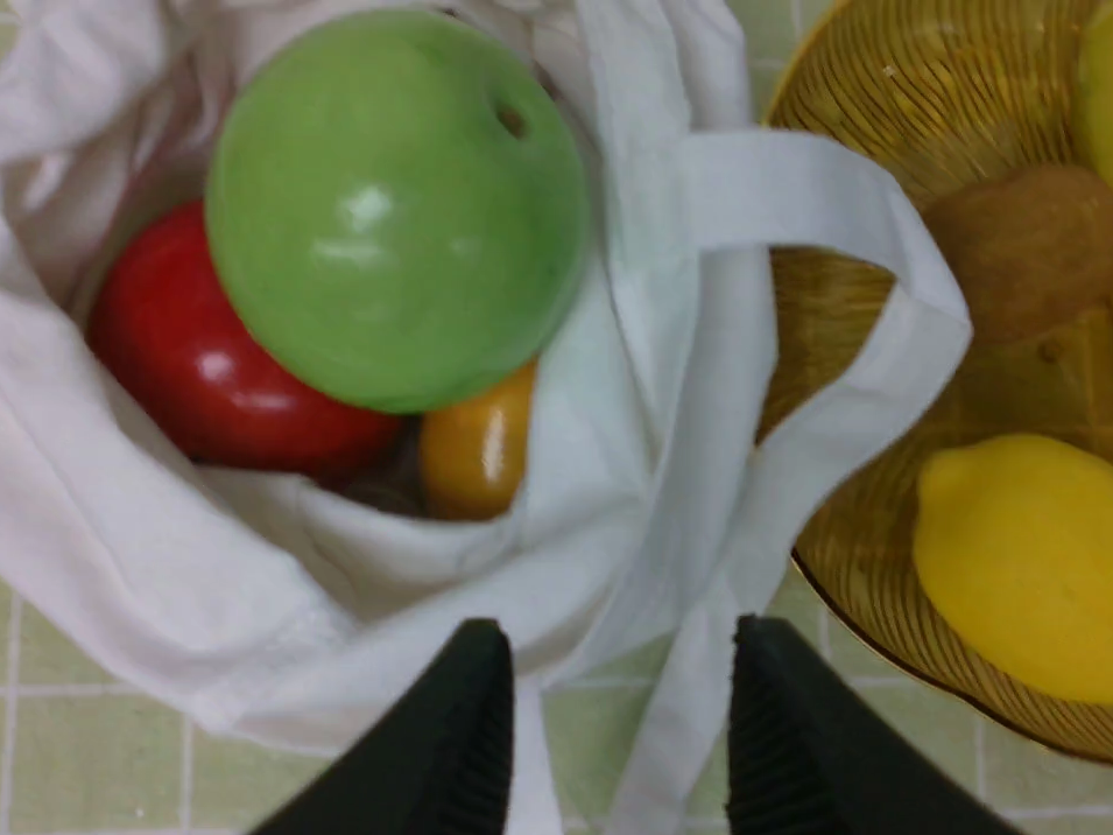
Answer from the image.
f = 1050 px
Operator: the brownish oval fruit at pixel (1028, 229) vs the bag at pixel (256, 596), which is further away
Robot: The brownish oval fruit is the farther one.
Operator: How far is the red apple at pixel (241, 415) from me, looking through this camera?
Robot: It's about 24.2 cm away.
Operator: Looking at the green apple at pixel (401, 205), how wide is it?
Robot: roughly 7.9 cm
